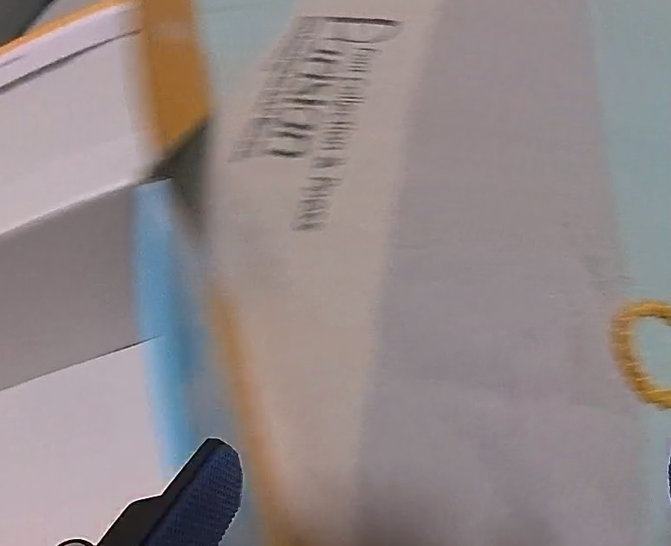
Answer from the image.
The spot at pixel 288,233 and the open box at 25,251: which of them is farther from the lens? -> The spot at pixel 288,233 is the farther one.
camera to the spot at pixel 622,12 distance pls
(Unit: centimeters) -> Close to 43.3 centimeters.
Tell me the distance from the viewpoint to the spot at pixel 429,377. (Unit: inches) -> Roughly 10.5 inches from the viewpoint.
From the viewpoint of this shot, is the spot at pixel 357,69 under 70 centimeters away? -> yes
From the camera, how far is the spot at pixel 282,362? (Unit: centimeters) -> Somewhere near 28.6 centimeters.
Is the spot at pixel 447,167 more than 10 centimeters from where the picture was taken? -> yes
